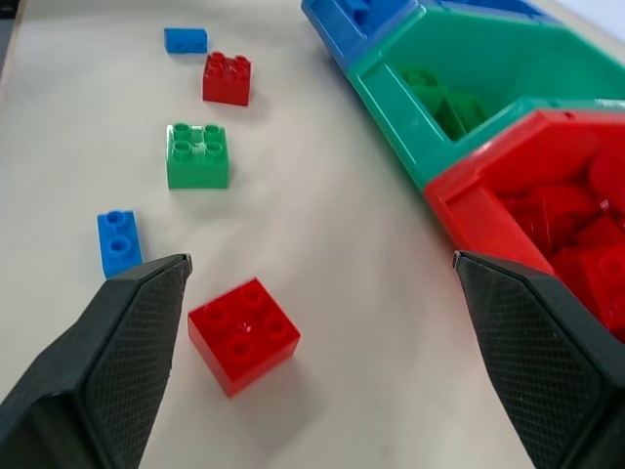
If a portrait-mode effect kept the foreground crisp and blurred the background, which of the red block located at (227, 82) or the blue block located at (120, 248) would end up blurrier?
the red block
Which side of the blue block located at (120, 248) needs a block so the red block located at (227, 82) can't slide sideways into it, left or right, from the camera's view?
right
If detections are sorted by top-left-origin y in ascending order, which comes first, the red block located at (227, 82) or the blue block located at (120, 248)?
the red block
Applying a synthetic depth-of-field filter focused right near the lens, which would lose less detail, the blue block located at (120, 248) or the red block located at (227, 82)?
the blue block
